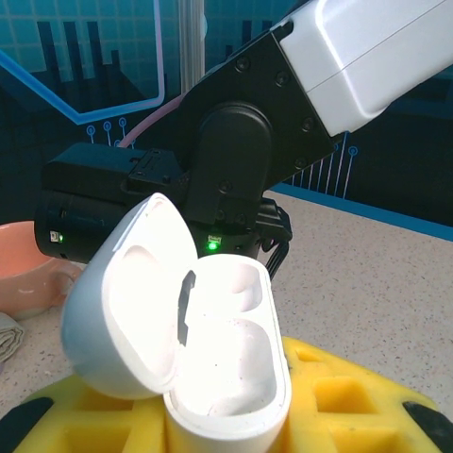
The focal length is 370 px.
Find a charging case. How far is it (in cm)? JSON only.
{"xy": [174, 325], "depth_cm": 6.8}
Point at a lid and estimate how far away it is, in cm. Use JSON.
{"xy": [146, 274], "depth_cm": 6.8}
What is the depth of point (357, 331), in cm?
40.1
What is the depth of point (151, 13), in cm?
68.3
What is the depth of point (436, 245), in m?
0.556
